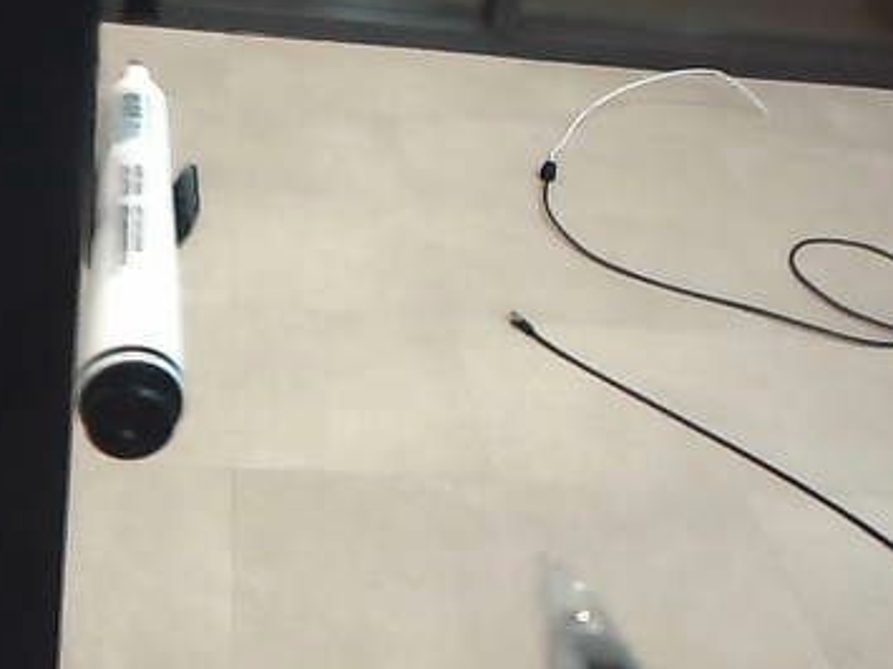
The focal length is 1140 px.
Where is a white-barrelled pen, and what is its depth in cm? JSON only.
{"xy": [134, 277], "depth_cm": 18.6}
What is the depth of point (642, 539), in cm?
132.1
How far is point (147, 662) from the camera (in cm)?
109.7
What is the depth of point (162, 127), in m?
0.248
